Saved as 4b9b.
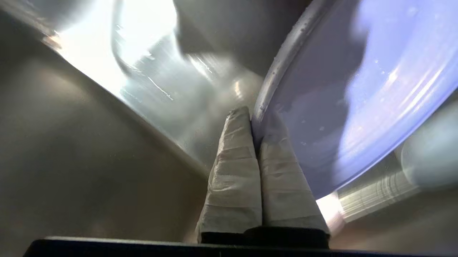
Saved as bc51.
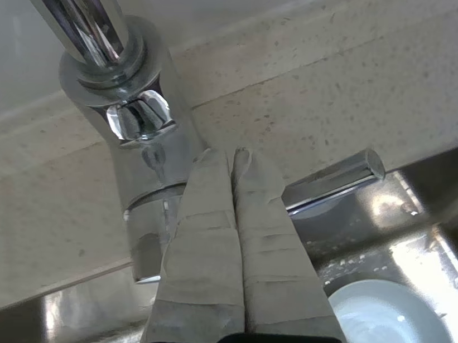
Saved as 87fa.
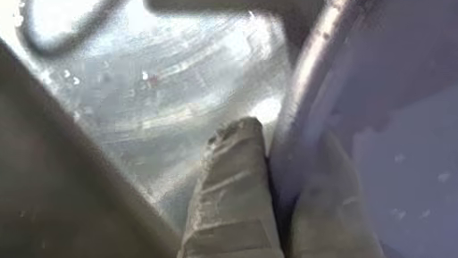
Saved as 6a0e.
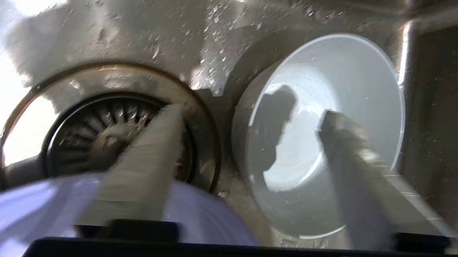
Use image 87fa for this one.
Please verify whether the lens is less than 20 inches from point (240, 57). yes
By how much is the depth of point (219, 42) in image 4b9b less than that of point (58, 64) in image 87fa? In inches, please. 1.3 inches
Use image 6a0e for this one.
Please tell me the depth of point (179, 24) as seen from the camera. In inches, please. 5.2 inches
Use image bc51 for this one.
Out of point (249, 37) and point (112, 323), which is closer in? point (249, 37)
